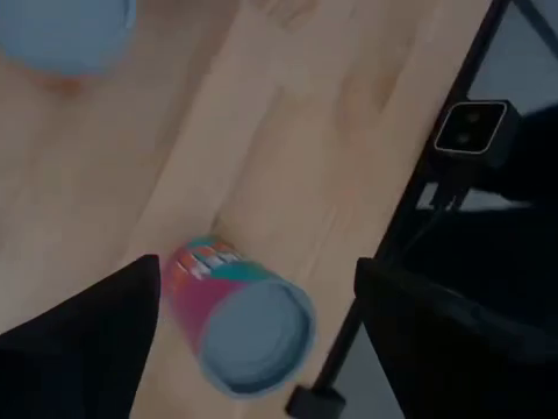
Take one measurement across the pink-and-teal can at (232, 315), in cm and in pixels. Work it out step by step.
Actual size ≈ 5.8 cm
Edge pixels: (202, 366), (262, 265)
Apparent size = √((262 - 202)² + (366 - 265)²) = 117 px
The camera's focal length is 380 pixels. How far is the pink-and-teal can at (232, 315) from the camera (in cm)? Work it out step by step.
Distance = focal length · actual size / apparent size = 380 · 5.8 / 117 = 18.8 cm
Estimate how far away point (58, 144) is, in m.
0.21
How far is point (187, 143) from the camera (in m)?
0.24
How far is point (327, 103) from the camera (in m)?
0.27
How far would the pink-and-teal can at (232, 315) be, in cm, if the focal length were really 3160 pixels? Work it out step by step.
Distance = focal length · actual size / apparent size = 3160 · 5.8 / 117 = 156.6 cm
